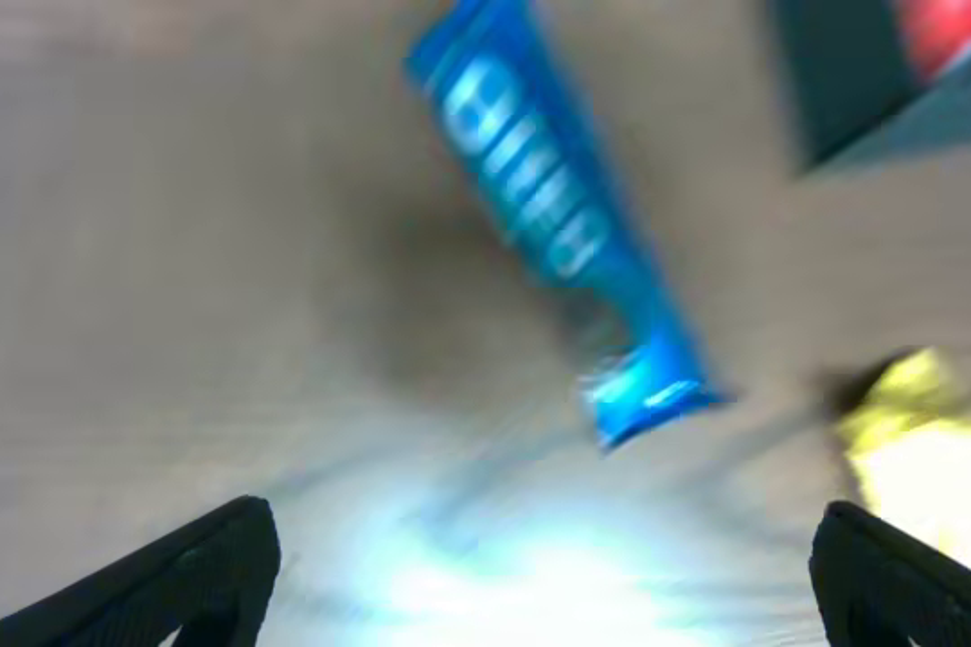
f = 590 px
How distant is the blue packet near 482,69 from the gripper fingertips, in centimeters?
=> About 17.6 cm straight-line.
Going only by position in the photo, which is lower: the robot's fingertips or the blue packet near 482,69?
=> In the photo, the robot's fingertips appear lower than the blue packet near 482,69.
